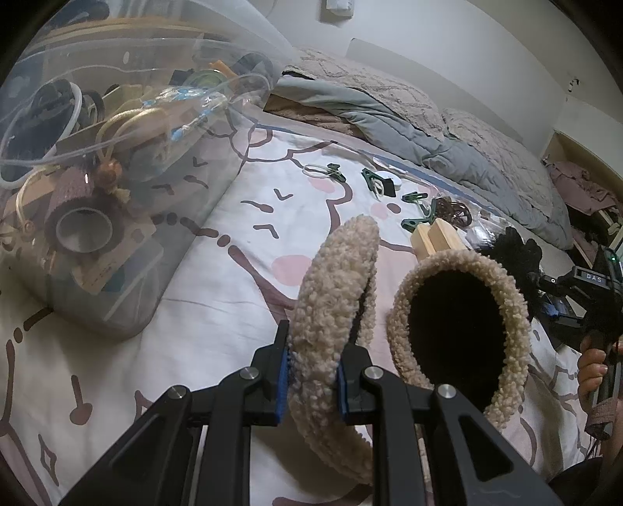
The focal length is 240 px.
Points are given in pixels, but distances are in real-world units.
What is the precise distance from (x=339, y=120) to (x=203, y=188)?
63.8 cm

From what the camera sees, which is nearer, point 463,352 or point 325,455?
point 325,455

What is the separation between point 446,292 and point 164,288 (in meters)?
0.22

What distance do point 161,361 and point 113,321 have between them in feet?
0.14

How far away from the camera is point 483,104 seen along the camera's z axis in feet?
2.62

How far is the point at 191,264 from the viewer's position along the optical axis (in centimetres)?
19.2

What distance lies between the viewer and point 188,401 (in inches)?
2.49

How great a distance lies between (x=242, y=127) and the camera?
9.45 inches

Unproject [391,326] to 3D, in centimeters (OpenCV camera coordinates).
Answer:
(6.9, 4.9, 18.7)

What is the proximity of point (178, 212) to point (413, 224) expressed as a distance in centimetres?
31.9

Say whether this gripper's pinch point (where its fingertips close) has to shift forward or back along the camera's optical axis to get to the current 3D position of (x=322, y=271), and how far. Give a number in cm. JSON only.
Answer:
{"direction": "back", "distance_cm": 3.0}

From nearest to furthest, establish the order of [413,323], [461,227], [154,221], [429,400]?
[429,400] → [154,221] → [413,323] → [461,227]

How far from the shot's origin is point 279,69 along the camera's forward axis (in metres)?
0.23

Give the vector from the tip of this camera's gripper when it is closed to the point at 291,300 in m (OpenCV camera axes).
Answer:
(-0.014, -0.008, 0.061)

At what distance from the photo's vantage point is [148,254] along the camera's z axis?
0.13 metres

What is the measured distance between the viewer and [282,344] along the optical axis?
0.10 meters

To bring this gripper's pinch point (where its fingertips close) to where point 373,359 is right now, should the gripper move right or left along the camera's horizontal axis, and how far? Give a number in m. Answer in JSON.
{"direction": "right", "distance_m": 0.050}

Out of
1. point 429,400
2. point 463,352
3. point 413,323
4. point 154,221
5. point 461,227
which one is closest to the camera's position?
point 429,400

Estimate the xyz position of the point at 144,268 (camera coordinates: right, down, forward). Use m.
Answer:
(-0.107, 0.001, 0.128)

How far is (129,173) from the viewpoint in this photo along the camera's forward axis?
7.4 centimetres

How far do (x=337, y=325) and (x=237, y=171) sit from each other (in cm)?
30.9

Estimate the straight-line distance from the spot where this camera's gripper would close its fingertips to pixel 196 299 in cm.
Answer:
9.6

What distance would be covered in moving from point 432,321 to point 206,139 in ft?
0.73

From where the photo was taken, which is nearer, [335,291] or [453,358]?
[335,291]

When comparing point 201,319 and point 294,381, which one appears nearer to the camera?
point 294,381

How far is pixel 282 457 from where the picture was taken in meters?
0.10

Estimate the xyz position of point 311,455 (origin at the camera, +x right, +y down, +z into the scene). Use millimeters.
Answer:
(1, 110, 108)
